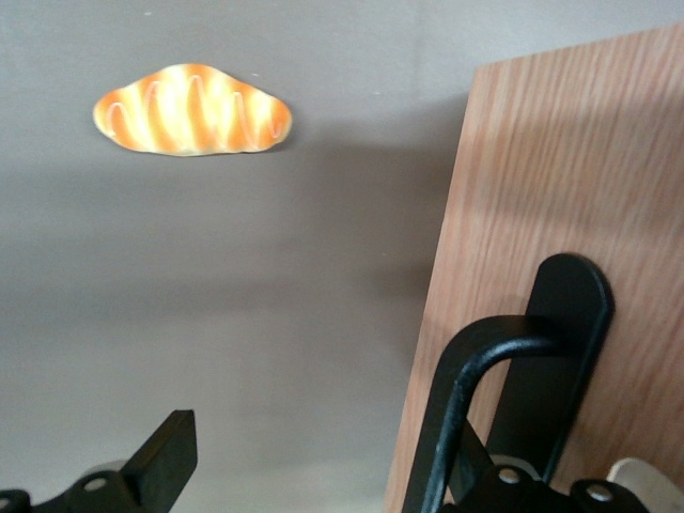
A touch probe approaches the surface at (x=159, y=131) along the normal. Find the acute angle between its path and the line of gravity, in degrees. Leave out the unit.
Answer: 17
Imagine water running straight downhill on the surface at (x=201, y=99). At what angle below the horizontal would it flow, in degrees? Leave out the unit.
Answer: 13
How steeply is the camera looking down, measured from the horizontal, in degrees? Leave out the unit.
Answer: 69
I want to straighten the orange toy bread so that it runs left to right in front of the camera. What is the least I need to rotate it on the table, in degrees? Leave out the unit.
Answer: 1
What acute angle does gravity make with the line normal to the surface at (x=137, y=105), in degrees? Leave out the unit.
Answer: 19
